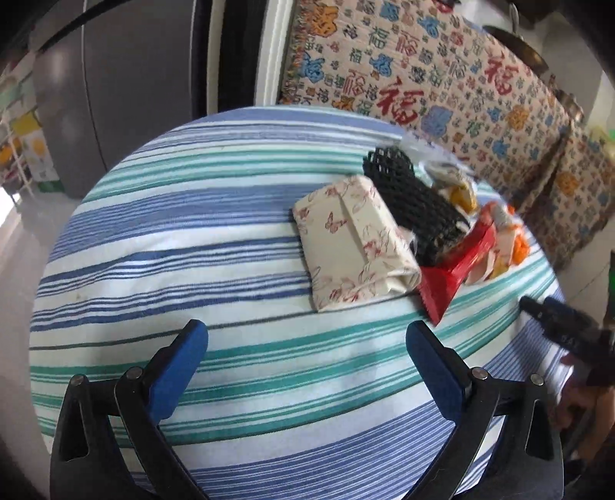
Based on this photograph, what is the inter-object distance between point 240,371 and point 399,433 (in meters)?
0.093

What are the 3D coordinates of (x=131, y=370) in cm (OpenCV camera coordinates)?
(-6.3, 4.3, 6.0)

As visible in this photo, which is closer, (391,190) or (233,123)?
(391,190)

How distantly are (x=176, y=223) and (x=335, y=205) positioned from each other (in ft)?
0.358

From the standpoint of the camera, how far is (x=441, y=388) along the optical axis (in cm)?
6.8

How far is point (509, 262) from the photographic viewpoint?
0.493 ft

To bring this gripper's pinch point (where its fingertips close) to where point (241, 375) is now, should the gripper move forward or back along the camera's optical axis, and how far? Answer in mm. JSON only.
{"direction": "back", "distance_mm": 28}

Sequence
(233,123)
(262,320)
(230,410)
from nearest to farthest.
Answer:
(230,410) < (262,320) < (233,123)

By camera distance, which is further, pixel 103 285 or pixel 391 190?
pixel 391 190

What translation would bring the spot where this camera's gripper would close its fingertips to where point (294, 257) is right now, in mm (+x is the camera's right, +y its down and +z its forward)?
(-7, -31, 20)

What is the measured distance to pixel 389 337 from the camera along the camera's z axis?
130 mm

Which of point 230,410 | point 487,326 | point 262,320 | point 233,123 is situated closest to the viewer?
point 230,410

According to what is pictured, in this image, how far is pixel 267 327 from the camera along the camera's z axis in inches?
4.76

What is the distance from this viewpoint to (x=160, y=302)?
0.373ft

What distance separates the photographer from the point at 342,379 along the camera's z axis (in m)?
0.111

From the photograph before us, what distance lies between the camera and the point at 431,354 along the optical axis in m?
0.081

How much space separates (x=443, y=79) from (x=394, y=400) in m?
0.639

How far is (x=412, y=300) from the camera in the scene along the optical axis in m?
0.149

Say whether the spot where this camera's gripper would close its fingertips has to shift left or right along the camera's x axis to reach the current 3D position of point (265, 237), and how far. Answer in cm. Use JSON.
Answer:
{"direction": "left", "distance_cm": 2.7}

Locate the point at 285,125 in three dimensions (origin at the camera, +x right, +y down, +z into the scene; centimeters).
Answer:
(-2.5, -16.0, 27.1)

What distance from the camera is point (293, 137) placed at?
0.252m

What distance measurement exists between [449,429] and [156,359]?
0.161 metres

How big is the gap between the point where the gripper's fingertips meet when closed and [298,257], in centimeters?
3.8

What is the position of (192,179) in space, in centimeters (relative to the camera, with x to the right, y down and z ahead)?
(-9.6, -6.1, 17.8)

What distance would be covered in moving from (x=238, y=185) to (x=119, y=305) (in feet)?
0.422

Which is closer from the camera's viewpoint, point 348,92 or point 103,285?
point 103,285

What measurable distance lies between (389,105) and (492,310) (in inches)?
20.59
